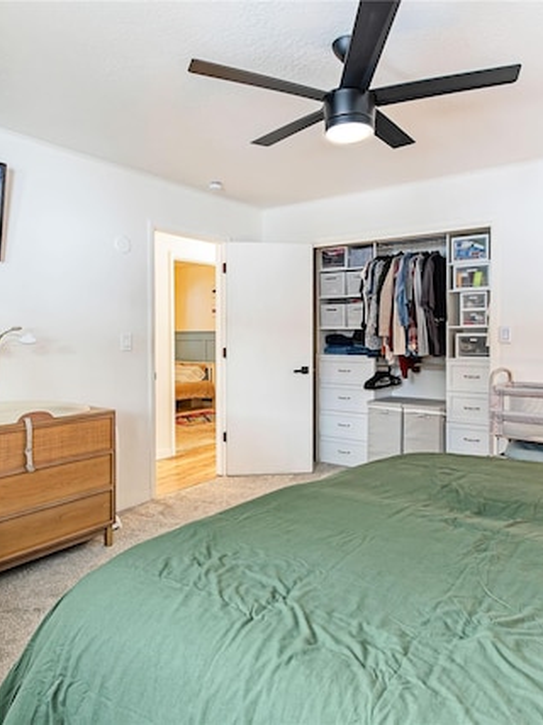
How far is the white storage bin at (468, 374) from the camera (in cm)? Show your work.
Endpoints: (445, 376), (489, 376)
Physical span ≈ 33.0 cm
Span in pixels = 489 - 445 = 44 px
Focal length ≈ 500 px
Depth = focal length · physical span / span in pixels = 500 · 33.0 / 44 = 375.0 cm
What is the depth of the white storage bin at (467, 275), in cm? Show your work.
Endpoints: (451, 277), (489, 276)
Physical span ≈ 27.9 cm
Span in pixels = √((489 - 451)² + (277 - 276)²) = 38 px
Depth = focal length · physical span / span in pixels = 500 · 27.9 / 38 = 367.1 cm
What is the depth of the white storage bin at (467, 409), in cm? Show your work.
Endpoints: (446, 407), (489, 410)
Physical span ≈ 32.4 cm
Span in pixels = √((489 - 446)² + (410 - 407)²) = 43 px
Depth = focal length · physical span / span in pixels = 500 · 32.4 / 43 = 376.7 cm
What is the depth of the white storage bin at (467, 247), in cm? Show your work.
Endpoints: (451, 248), (489, 248)
Physical span ≈ 28.6 cm
Span in pixels = 489 - 451 = 38 px
Depth = focal length · physical span / span in pixels = 500 · 28.6 / 38 = 376.3 cm
